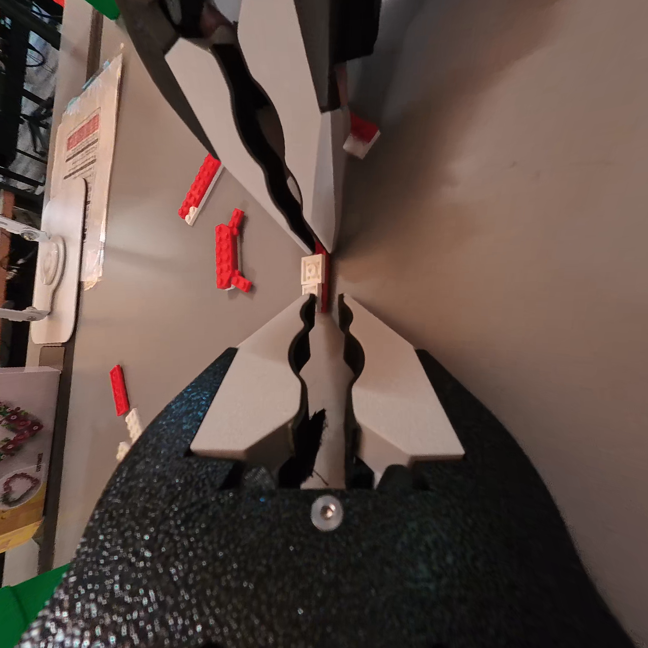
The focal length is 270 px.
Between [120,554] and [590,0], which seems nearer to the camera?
[120,554]

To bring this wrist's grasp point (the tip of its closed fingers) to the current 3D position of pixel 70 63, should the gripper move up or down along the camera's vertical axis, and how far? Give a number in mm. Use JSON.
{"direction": "up", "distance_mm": 419}

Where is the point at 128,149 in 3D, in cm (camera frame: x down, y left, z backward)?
(-20.2, 22.6, -31.4)

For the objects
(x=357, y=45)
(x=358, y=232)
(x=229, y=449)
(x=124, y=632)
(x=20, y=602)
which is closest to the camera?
(x=124, y=632)

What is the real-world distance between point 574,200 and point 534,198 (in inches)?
0.51

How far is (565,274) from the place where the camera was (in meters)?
0.11

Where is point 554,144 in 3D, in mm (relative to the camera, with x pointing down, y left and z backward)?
(-73, -94, -111)

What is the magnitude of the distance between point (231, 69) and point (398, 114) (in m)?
0.09

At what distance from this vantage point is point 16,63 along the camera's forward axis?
1.26 meters

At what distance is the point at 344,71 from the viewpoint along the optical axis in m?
0.11

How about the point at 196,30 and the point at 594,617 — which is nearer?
the point at 594,617

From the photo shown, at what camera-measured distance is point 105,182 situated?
337 millimetres

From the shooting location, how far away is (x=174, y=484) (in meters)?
0.06

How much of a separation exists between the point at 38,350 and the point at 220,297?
41.2 centimetres

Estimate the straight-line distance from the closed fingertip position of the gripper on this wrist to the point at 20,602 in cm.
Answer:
37.2

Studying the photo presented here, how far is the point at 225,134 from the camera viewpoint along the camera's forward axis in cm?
12.3

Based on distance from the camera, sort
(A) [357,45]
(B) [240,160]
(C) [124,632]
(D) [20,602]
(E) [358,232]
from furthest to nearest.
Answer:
(D) [20,602]
(E) [358,232]
(B) [240,160]
(A) [357,45]
(C) [124,632]

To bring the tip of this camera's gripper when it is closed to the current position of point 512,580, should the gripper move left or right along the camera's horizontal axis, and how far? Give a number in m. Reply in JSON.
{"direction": "right", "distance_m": 0.029}

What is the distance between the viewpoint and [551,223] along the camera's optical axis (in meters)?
0.11

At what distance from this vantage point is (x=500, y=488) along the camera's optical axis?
0.187 feet

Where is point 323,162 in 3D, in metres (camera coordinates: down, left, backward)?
(-0.068, 0.000, -0.115)

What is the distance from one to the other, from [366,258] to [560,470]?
122mm

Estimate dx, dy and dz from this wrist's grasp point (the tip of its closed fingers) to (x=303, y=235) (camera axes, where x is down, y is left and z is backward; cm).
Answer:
(-3.4, 1.1, 0.2)

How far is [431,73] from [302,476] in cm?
22.9

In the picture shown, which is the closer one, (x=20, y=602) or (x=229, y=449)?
(x=229, y=449)

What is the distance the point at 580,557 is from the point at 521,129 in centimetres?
16.9

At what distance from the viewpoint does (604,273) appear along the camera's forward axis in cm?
10.0
